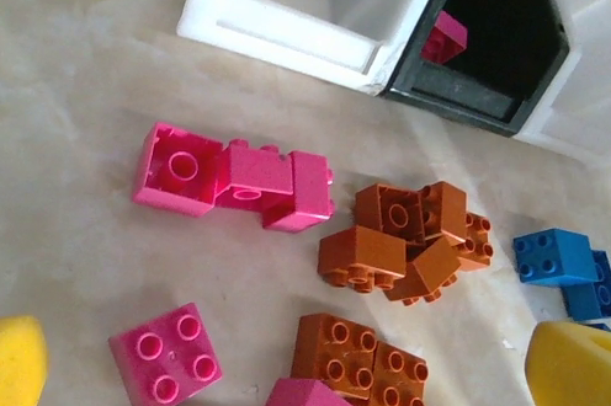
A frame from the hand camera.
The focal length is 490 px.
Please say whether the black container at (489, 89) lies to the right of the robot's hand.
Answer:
yep
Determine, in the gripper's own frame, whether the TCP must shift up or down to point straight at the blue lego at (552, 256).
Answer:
down
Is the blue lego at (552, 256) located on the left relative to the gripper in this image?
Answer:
nope
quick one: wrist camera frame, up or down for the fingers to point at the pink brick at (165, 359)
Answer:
down
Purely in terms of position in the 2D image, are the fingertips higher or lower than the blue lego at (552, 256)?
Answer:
lower
